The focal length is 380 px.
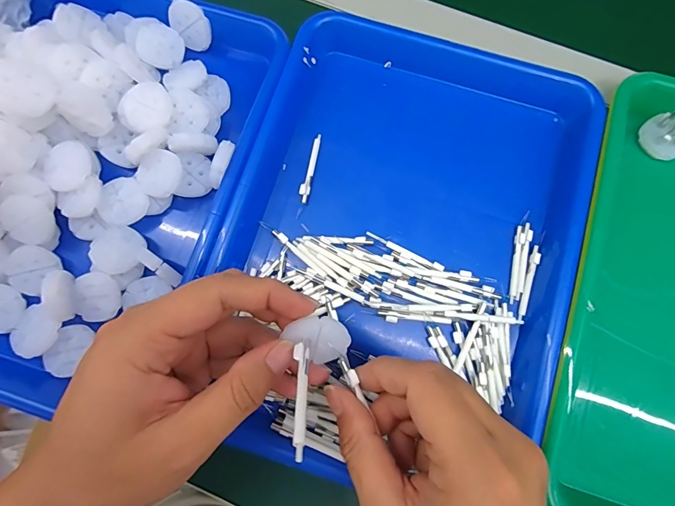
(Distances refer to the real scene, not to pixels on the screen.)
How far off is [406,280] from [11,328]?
29.1 cm

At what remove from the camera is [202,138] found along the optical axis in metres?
0.289

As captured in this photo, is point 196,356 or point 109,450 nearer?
point 109,450

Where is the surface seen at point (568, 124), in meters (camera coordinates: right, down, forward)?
(0.186, -0.104, 0.297)

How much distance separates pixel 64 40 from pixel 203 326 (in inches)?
10.30

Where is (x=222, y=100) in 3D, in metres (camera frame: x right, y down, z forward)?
(-0.095, -0.127, 0.317)

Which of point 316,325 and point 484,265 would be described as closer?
point 316,325

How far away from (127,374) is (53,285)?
0.495 feet

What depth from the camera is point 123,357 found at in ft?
0.550

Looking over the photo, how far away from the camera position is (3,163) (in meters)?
0.279

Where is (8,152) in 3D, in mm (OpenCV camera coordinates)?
(-235, -72, 278)

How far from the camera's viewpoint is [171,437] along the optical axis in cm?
17.1

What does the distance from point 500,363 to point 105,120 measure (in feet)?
1.115

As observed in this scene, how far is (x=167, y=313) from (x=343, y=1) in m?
0.337

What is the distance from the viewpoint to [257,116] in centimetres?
29.3

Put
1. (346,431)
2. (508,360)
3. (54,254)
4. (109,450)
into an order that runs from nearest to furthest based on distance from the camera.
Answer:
(109,450) → (346,431) → (508,360) → (54,254)

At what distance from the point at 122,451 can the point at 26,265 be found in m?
0.201

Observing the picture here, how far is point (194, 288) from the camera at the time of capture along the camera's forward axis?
7.20 inches

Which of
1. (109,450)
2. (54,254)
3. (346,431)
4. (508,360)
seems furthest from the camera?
(54,254)

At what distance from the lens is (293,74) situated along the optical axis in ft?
0.991

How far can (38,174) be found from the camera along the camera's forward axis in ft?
0.949

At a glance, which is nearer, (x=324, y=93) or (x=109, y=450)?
(x=109, y=450)

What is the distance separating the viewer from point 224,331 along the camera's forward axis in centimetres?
22.1
